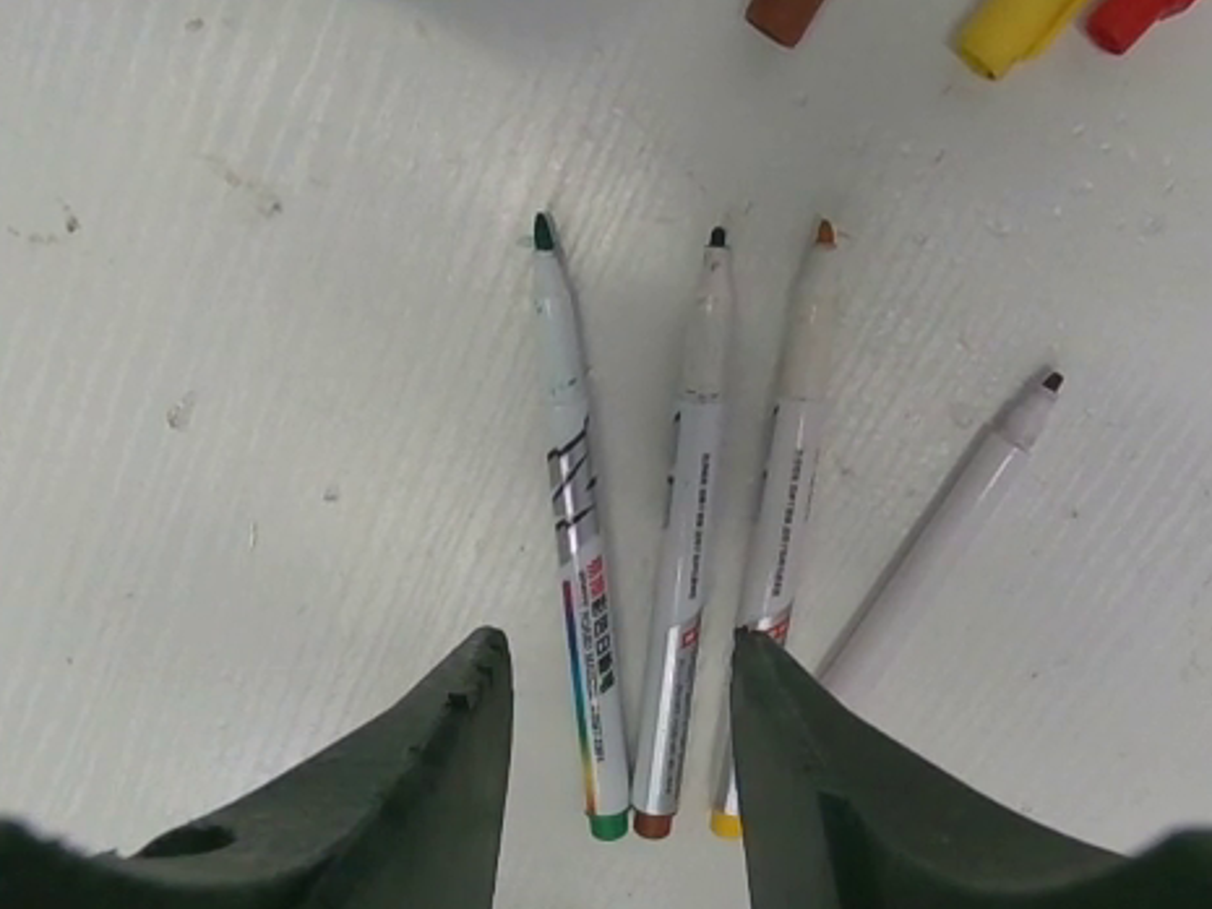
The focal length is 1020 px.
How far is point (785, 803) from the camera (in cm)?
9.8
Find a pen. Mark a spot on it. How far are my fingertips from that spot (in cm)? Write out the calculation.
Where the fingertips would meet: at (622, 651), depth ≈ 14.9 cm
Pen: at (699, 407), depth ≈ 20.0 cm
Ahead = object depth − fingertip depth = 20.0 − 14.9 = 5.1 cm
Right of the fingertips ≈ 1.5 cm
Down from the fingertips ≈ -4.2 cm
Distance = √(ahead² + right² + down²) = √(5.1² + 1.5² + (-4.2)²) = 6.8 cm
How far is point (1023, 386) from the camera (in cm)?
20.0
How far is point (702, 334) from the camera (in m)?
0.197
